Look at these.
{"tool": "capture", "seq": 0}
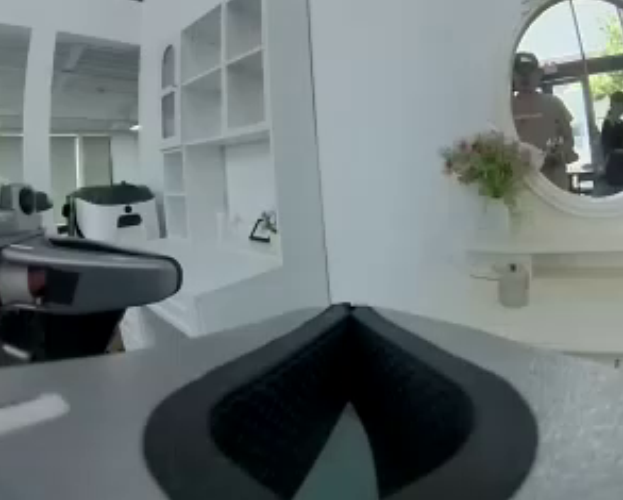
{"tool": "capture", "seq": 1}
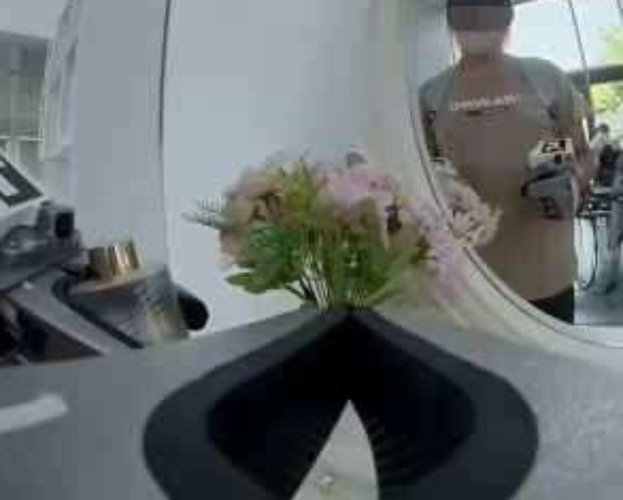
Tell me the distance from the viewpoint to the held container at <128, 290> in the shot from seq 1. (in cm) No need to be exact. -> From the lens, the held container at <128, 290> in the shot from seq 1 is about 18 cm away.
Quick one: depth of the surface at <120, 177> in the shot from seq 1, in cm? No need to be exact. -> The distance between the lens and the surface at <120, 177> in the shot from seq 1 is 80 cm.
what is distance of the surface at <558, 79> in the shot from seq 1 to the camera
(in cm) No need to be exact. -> Along the camera's viewing axis, the surface at <558, 79> in the shot from seq 1 is 24 cm out.
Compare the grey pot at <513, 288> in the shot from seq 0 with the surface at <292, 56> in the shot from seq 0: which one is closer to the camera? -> Looking at the grey pot at <513, 288> in the shot from seq 0 and the surface at <292, 56> in the shot from seq 0, the camera sits closer to the grey pot at <513, 288> in the shot from seq 0.
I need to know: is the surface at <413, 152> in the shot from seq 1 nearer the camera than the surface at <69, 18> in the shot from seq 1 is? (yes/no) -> Yes.
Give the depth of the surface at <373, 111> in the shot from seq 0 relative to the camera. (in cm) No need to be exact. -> As far as I can tell, the surface at <373, 111> in the shot from seq 0 is 107 cm from the camera.
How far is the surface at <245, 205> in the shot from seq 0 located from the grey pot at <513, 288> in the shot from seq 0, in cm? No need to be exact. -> The grey pot at <513, 288> in the shot from seq 0 lies at a distance from the surface at <245, 205> in the shot from seq 0 of about 134 cm.
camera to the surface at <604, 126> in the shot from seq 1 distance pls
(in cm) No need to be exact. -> Looking through the camera, the surface at <604, 126> in the shot from seq 1 is about 23 cm away.
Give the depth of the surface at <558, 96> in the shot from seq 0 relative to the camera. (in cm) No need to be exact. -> The depth at the surface at <558, 96> in the shot from seq 0 is 66 cm.
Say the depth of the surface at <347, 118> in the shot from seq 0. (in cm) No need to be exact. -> The distance from the camera to the surface at <347, 118> in the shot from seq 0 is 115 cm.
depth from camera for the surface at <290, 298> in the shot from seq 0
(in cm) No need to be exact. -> The depth of the surface at <290, 298> in the shot from seq 0 is 127 cm.
